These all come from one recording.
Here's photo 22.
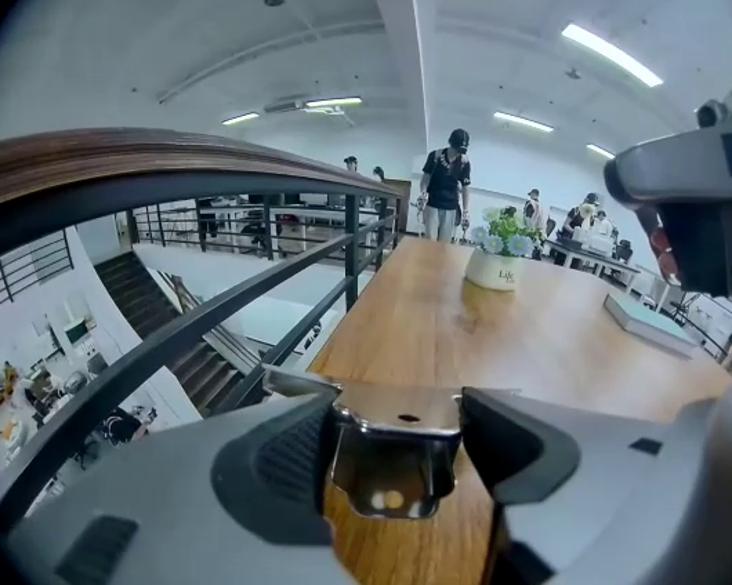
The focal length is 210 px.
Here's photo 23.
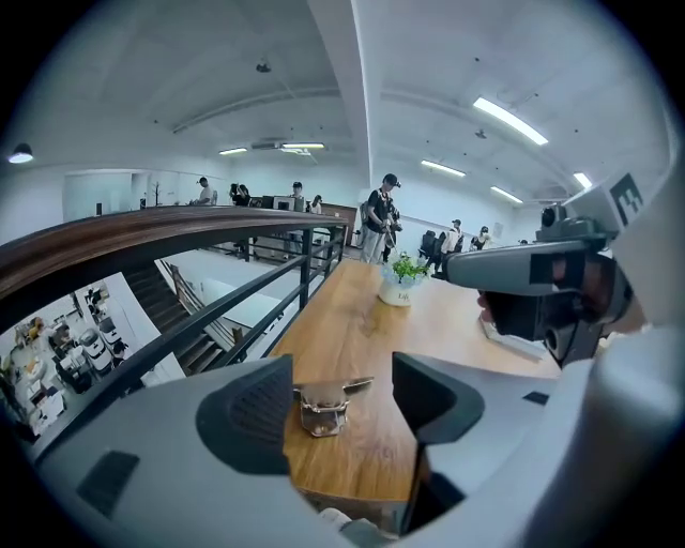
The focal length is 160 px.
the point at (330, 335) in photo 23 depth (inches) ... 12.8
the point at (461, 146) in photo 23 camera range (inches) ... 104.7
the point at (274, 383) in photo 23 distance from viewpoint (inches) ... 2.5
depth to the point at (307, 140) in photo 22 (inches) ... 164.3
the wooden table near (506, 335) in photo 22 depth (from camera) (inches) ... 9.6
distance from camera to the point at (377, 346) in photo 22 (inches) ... 8.9
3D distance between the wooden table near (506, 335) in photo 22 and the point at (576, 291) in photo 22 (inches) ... 17.8
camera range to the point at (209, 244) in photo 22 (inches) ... 119.3
